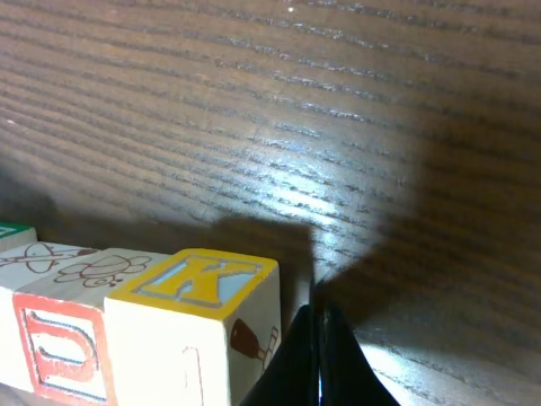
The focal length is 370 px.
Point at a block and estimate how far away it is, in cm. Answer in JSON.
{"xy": [195, 337], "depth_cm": 7.2}
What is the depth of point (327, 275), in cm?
9.5
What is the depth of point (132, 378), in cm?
8.0
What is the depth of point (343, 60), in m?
0.081
